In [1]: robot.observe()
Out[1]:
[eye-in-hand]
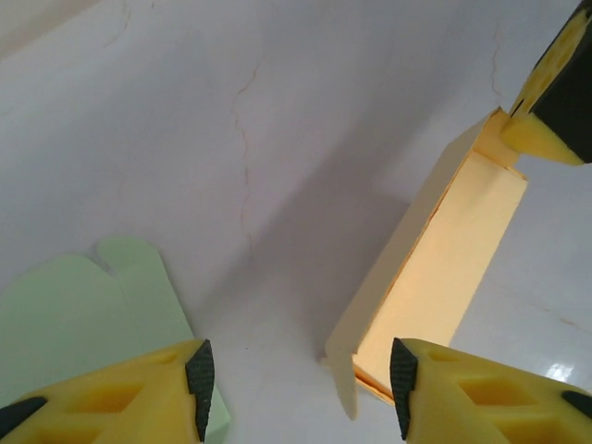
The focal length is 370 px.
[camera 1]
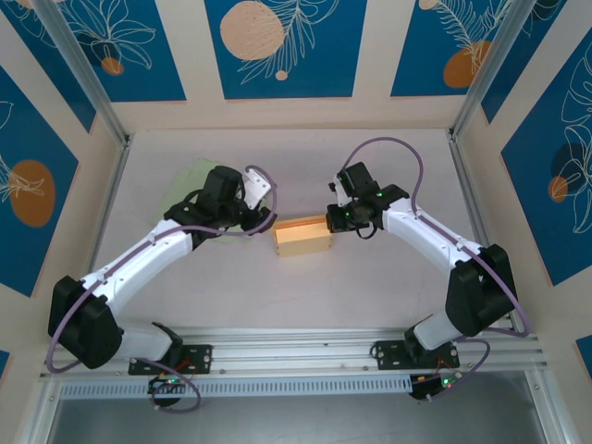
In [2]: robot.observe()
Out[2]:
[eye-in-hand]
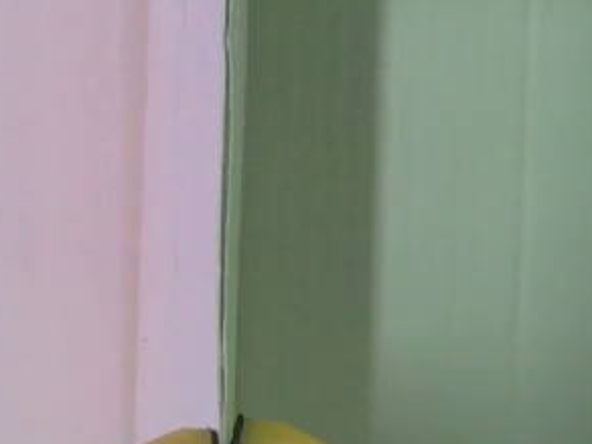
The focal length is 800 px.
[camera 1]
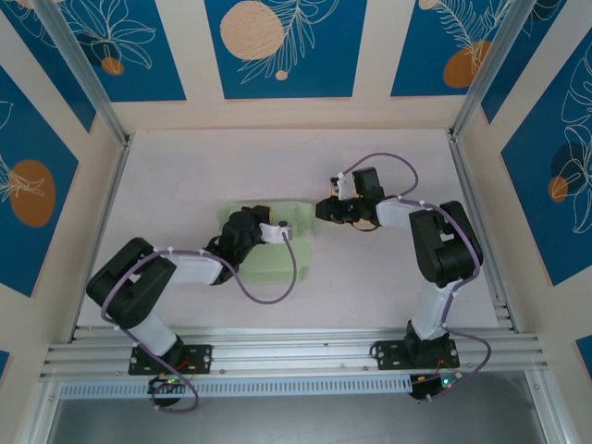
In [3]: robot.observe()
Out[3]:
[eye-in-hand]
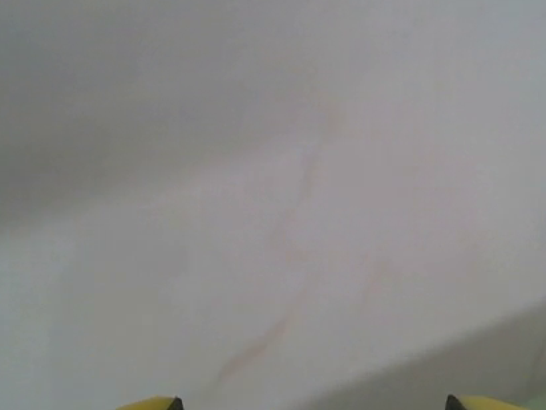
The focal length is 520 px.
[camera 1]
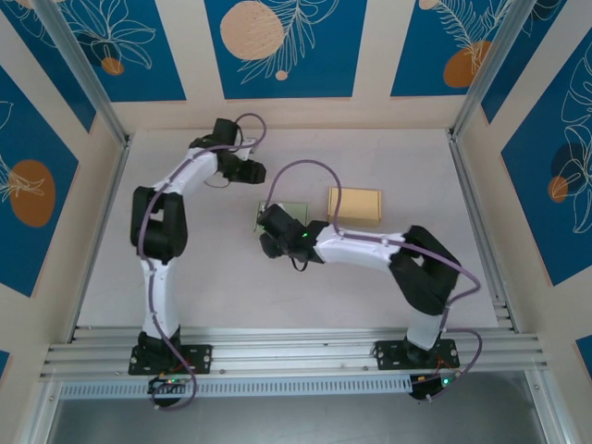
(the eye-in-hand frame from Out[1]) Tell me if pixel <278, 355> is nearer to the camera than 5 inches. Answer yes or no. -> no
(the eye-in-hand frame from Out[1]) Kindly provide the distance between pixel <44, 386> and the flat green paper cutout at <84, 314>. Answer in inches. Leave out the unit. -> 2.2
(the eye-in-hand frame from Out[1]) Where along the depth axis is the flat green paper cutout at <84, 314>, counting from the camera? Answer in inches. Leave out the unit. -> 11.3
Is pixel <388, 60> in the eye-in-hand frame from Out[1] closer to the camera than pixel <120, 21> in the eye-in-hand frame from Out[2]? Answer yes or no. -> yes
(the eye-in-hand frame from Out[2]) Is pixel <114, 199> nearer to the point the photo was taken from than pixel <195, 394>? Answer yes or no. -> no
